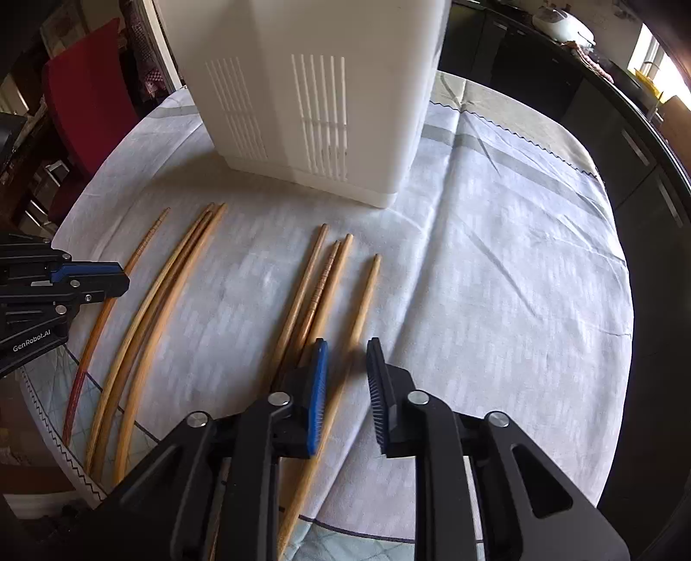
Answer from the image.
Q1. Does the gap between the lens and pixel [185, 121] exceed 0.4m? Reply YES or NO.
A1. NO.

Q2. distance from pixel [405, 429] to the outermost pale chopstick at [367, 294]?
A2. 0.080m.

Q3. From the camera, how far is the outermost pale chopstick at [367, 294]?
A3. 0.139m.

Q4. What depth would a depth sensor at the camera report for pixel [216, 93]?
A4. 0.108m.

